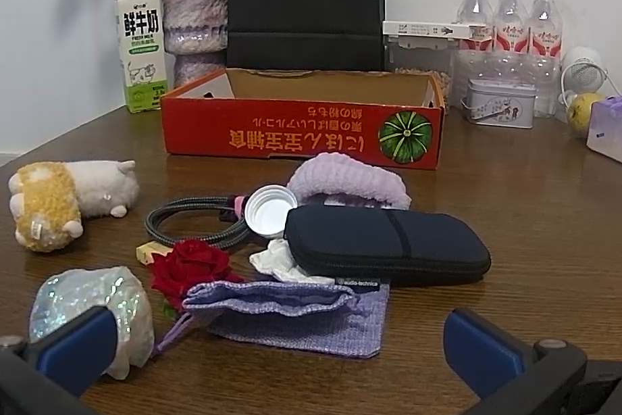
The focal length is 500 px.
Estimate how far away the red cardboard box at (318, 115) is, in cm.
58.0
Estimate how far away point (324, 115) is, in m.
0.54
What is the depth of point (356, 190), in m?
0.39
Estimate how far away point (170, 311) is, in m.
0.31
